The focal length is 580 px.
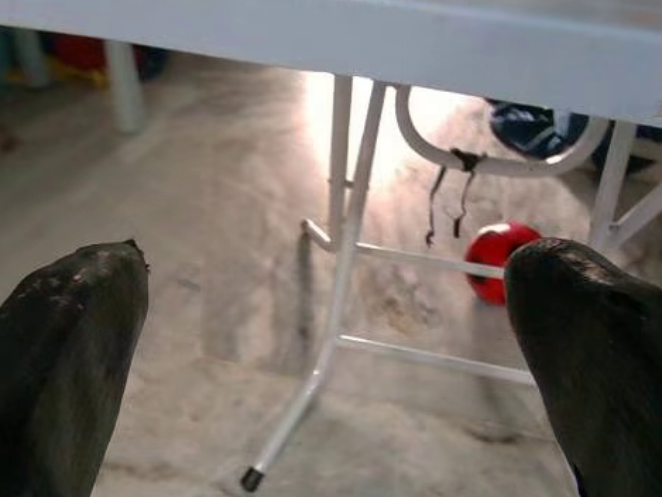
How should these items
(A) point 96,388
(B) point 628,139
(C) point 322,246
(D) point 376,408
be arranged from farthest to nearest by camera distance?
(C) point 322,246 > (D) point 376,408 > (B) point 628,139 > (A) point 96,388

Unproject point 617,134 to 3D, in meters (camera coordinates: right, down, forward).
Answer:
(0.360, -0.144, 0.746)

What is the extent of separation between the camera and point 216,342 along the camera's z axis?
3.430 feet

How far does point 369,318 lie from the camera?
43.52 inches

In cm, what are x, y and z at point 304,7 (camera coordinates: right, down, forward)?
(-1.3, -11.2, 26.6)

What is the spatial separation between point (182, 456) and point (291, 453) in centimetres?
16.7

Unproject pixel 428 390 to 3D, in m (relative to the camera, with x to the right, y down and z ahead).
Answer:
(0.165, 0.242, 1.005)

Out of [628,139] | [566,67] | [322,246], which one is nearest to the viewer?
[566,67]

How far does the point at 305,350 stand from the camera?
1050mm

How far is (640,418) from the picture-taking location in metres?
0.069

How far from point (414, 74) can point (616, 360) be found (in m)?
0.225

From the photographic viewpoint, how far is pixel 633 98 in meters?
0.264

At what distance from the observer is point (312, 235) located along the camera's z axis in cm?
126.7

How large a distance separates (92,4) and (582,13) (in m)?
0.233

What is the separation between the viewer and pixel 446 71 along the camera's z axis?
0.892 ft

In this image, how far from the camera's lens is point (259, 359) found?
1027mm

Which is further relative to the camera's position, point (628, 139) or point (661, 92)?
point (628, 139)

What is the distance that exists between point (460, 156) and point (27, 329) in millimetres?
782

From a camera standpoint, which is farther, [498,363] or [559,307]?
[498,363]

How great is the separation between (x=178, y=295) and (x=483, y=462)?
2.036 ft

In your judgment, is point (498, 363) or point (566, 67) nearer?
point (566, 67)

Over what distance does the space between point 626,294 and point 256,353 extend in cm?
99.0

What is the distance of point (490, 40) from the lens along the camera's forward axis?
0.848ft
